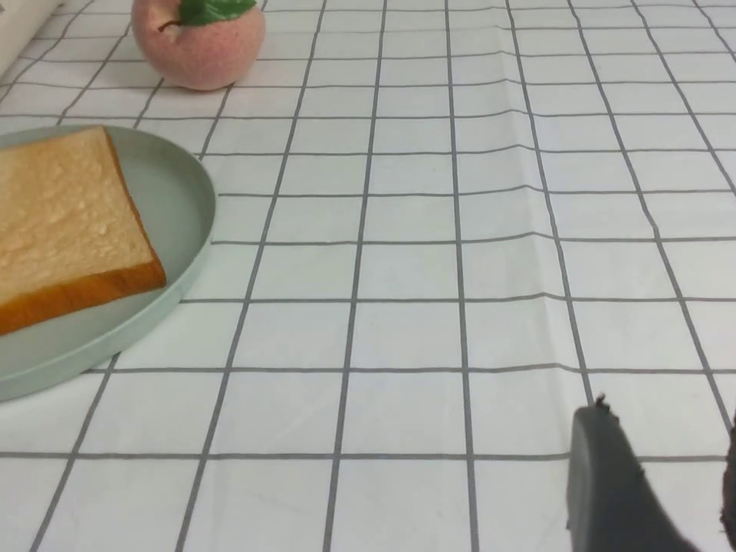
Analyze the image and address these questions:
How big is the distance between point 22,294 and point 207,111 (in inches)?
7.88

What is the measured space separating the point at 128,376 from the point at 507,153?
0.233m

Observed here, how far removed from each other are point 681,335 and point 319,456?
15.6cm

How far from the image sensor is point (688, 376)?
267mm

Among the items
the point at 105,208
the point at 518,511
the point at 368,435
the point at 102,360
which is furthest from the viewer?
the point at 105,208

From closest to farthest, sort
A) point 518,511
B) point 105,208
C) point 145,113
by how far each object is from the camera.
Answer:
point 518,511 → point 105,208 → point 145,113

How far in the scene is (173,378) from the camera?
0.284 meters

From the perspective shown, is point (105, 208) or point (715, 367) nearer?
point (715, 367)

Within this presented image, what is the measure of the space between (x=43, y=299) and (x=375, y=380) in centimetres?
14.1

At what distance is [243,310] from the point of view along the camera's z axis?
0.310 meters

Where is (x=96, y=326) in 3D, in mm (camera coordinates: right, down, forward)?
(-115, 22, 303)

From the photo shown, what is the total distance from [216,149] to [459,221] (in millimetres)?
158

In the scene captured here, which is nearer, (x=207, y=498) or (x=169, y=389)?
(x=207, y=498)

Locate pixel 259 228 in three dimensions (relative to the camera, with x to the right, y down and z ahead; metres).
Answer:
(-0.055, -0.024, 0.355)

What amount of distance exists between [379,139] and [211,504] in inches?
9.52

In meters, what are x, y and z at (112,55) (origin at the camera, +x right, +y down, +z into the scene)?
(-0.186, -0.161, 0.522)

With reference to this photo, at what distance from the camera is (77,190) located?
33.3 cm

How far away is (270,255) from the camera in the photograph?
0.338m

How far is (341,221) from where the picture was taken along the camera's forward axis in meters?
0.355

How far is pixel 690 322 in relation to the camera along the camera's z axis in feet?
0.944

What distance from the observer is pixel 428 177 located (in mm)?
380

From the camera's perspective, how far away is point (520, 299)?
30.4cm

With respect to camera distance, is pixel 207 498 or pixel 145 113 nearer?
pixel 207 498
